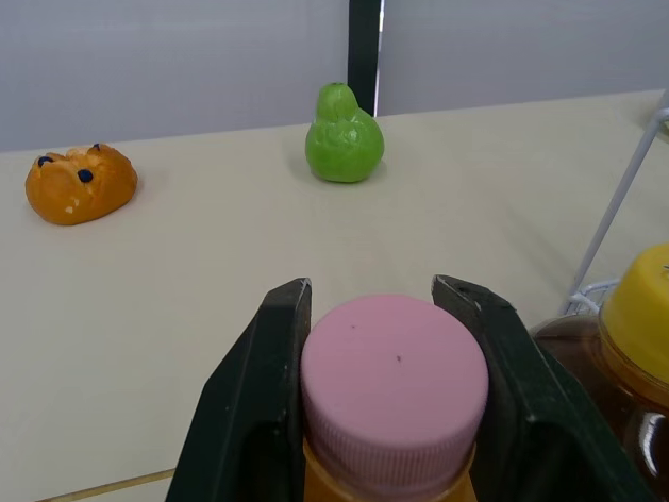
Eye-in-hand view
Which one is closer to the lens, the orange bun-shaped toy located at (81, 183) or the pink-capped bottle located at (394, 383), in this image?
the pink-capped bottle
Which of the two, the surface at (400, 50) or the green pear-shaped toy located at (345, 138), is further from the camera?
the surface at (400, 50)
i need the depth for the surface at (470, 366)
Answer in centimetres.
approximately 6.7 cm
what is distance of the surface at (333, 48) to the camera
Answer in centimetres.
approximately 61.2 cm
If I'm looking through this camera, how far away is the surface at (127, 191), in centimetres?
approximately 37.2 cm
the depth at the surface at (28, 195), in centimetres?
approximately 34.9 cm
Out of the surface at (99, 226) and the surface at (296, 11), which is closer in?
the surface at (99, 226)
